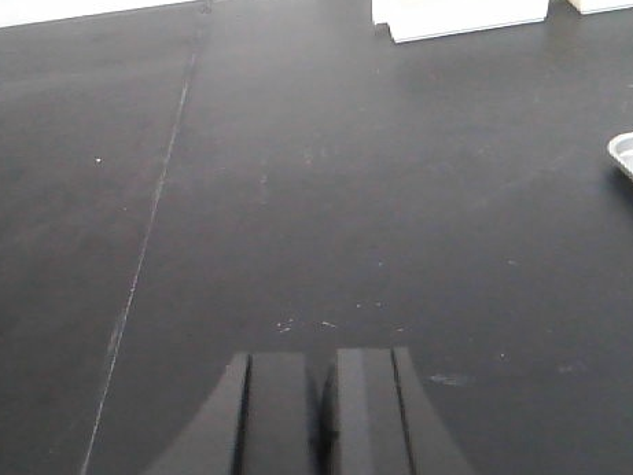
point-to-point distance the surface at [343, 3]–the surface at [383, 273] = 42 cm
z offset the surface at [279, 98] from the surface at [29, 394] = 22 cm
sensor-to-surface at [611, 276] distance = 31 cm
